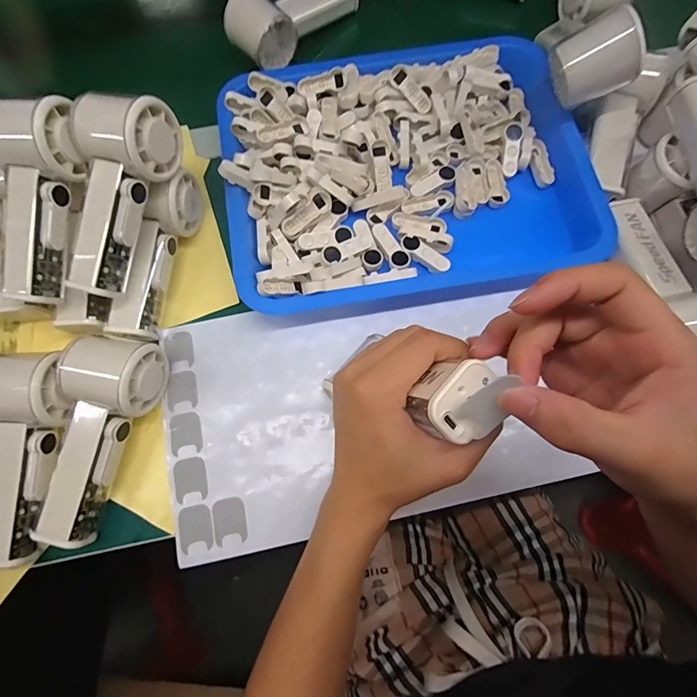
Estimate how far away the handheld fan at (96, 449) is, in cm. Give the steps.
Opposite edges: (112, 337), (80, 547)
Real size: about 16.1 cm
Size in the image = sqrt((112 - 80)^2 + (547 - 337)^2) = 212 px
Focal length: about 400 px
Depth = focal length * real size / size in the image = 400 * 16.1 / 212 = 30.4 cm
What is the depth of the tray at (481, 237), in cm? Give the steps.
Opposite edges: (225, 204), (589, 153)
Real size: about 34.4 cm
Size in the image = sqrt((589 - 225)^2 + (204 - 153)^2) = 368 px
Depth = focal length * real size / size in the image = 400 * 34.4 / 368 = 37.4 cm
